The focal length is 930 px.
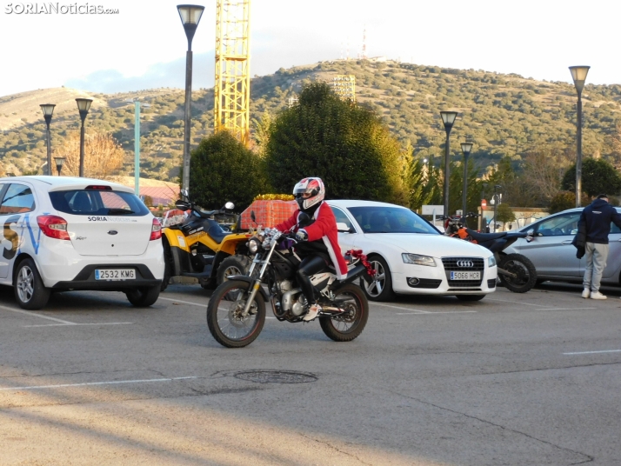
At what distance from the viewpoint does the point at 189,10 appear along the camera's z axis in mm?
20156

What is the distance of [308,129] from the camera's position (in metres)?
41.9

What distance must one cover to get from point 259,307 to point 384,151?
1318 inches

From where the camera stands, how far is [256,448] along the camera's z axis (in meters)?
5.68

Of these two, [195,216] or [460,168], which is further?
[460,168]

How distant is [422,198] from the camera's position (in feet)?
233

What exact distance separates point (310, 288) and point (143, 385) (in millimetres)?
2719

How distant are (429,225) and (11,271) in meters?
7.23

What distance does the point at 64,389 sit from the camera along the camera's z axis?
7.21m

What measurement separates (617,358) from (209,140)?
1679 inches

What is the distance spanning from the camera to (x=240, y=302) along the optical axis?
9.45 metres

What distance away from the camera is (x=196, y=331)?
1078 centimetres

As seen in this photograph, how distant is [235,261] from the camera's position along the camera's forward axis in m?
13.8

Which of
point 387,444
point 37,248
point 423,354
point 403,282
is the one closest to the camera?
point 387,444

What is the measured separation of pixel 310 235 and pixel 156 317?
11.0 ft

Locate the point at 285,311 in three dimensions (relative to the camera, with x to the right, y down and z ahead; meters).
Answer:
(-0.26, 0.82, 9.70)

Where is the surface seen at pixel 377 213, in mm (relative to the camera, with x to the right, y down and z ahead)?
(1151, -338, 16109)

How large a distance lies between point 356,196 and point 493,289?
26.7m

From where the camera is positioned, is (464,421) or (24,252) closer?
(464,421)

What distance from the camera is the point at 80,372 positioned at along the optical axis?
26.1 ft

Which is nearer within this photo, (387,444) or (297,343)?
(387,444)

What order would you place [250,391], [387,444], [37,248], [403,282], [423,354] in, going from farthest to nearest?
1. [403,282]
2. [37,248]
3. [423,354]
4. [250,391]
5. [387,444]

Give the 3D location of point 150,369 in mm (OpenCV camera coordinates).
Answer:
(-1398, 1200, 8156)
